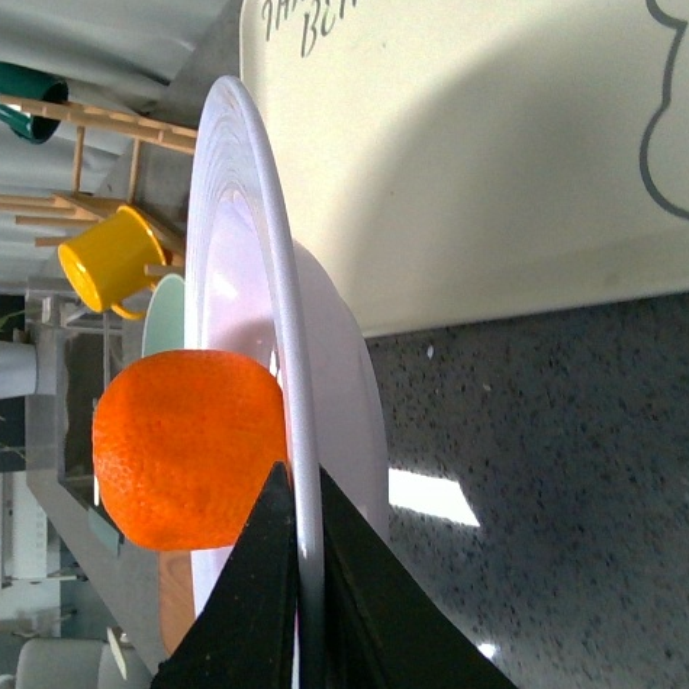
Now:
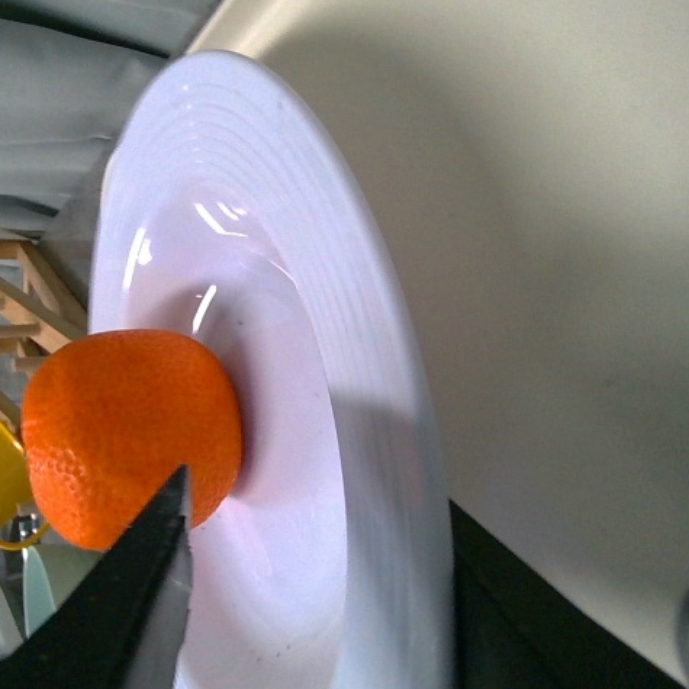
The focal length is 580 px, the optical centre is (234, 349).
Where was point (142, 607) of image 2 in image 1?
on the gripper
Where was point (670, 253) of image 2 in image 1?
out of view
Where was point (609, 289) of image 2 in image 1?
out of view
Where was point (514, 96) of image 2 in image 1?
out of view
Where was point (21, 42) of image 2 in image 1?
out of view
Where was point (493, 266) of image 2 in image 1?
out of view
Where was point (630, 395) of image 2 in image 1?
out of view
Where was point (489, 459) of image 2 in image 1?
out of view
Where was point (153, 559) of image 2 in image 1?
on the gripper
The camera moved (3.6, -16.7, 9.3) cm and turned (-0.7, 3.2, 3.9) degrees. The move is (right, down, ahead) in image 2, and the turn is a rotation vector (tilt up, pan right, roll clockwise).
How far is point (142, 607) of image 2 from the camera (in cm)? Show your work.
In image 1: it moves with the camera, so can't triangulate
Depth ≈ 6.5 cm
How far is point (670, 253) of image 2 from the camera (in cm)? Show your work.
In image 1: out of view, so can't triangulate
Depth ≈ 8.2 cm
